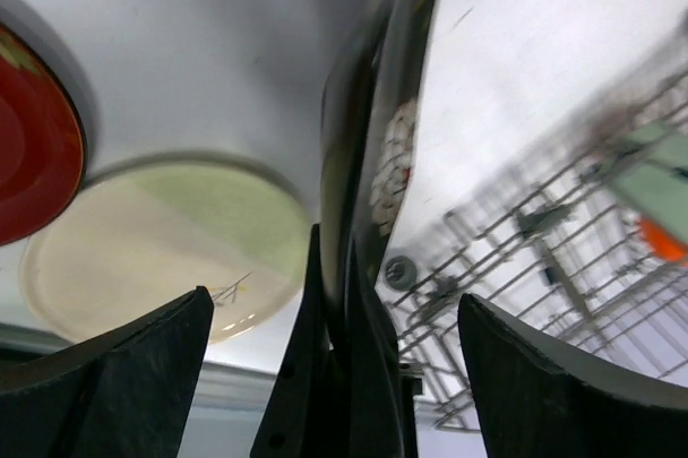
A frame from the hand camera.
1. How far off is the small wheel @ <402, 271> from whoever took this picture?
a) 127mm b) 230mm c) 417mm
c
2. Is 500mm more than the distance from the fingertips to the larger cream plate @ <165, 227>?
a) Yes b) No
a
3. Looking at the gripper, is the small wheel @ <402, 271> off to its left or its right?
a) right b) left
a
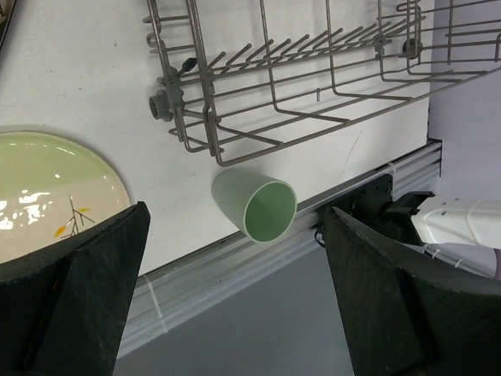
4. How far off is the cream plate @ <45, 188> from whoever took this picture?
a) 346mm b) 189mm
a
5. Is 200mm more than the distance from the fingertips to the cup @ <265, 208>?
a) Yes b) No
b
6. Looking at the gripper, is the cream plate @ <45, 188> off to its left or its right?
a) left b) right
a
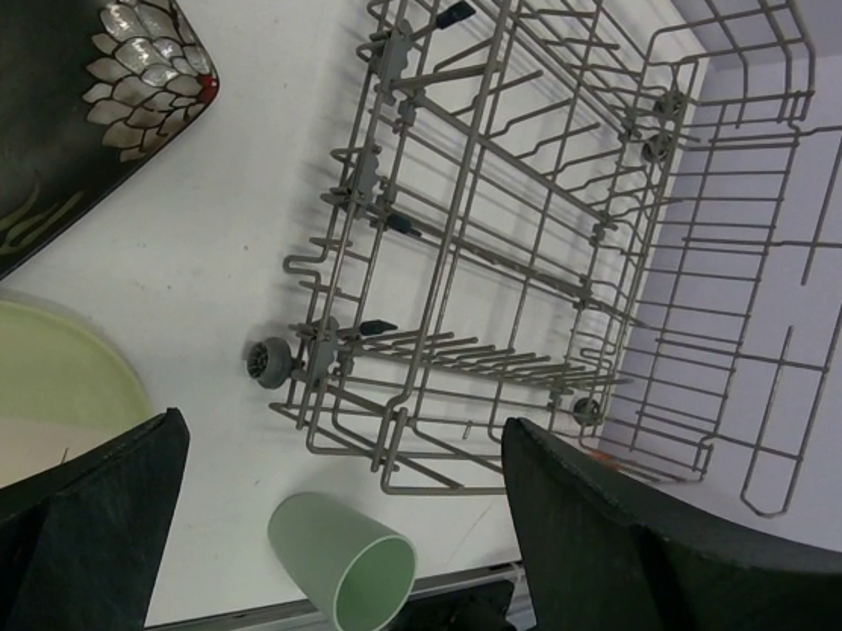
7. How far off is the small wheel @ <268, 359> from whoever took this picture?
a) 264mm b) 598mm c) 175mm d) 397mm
d
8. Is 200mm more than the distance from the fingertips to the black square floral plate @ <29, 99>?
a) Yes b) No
b
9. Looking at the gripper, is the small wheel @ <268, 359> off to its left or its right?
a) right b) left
b
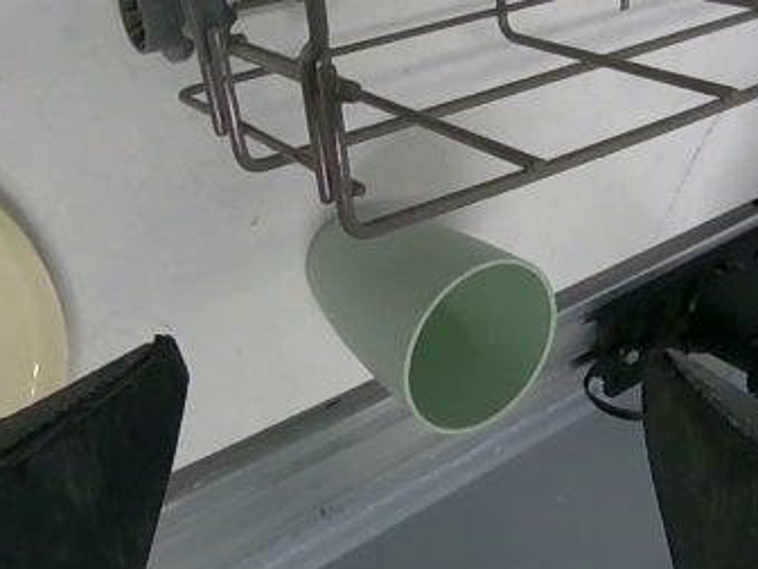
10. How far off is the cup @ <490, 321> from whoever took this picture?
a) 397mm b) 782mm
a
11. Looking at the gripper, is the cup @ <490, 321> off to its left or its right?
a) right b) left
a
